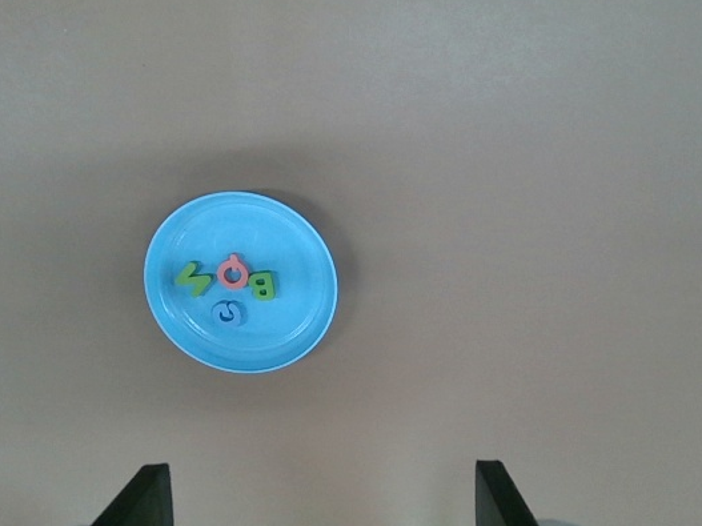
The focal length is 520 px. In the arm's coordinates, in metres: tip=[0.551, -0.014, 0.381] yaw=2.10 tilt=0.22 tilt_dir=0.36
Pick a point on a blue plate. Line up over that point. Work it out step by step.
Blue plate: pixel (257, 326)
Where the gripper would land: (356, 217)
Offset right in the image ≈ -0.109 m
Offset up in the image ≈ -0.119 m
Image right, in the arm's axes = (cos(yaw), sin(yaw)) = (cos(2.10), sin(2.10)) = (-0.505, 0.863)
Image up, in the arm's axes = (-sin(yaw), cos(yaw)) = (-0.863, -0.505)
Move = offset right × image right + offset up × image up = -0.109 × (-0.505, 0.863) + (-0.119) × (-0.863, -0.505) = (0.158, -0.034) m
Goal = tip + move = (0.551, -0.014) + (0.158, -0.034) = (0.709, -0.048) m
Distance to move = √(0.158² + (-0.034)²) = 0.162 m
Already lined up (within 0.02 m)? 0.162 ≥ 0.02, so no
